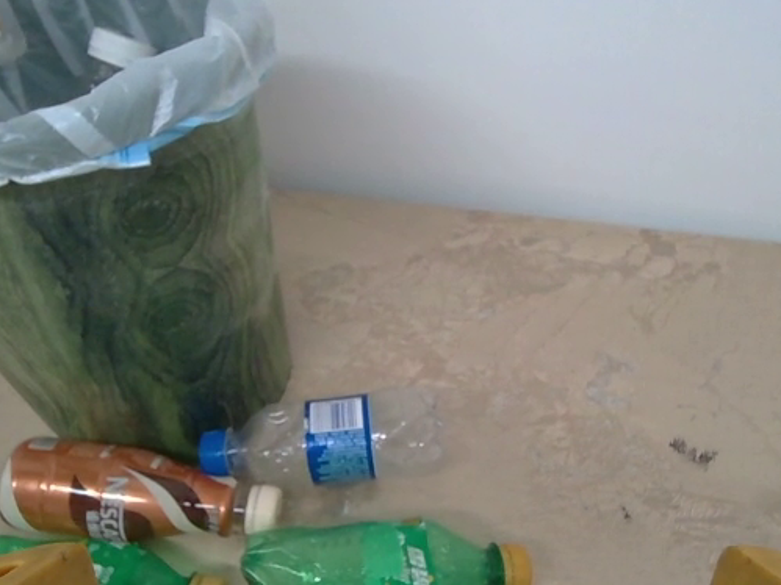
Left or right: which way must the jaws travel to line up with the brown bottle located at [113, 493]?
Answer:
left
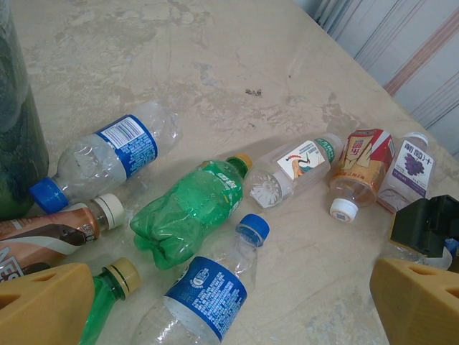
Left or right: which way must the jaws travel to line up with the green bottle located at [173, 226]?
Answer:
left
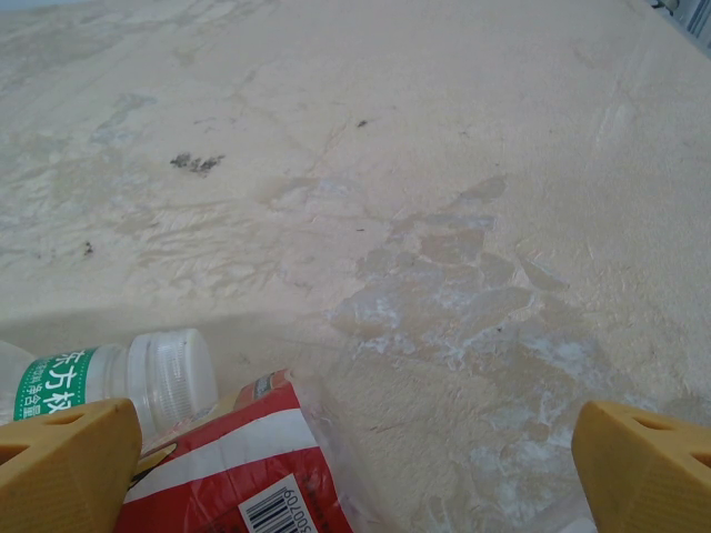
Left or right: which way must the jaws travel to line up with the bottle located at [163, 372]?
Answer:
left
